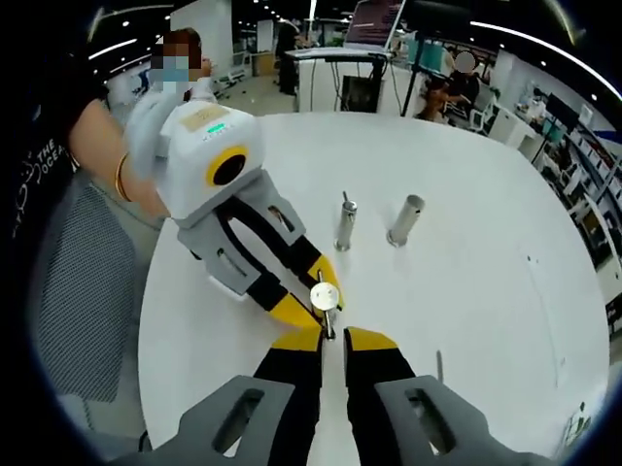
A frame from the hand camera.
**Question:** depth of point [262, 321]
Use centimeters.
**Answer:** 17.7cm

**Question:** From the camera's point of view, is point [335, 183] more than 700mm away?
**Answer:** No

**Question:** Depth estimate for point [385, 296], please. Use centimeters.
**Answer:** 19.6cm

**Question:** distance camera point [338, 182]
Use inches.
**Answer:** 11.6in

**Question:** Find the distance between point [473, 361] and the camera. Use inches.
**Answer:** 5.8in

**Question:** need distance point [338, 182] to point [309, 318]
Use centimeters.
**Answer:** 20.8cm

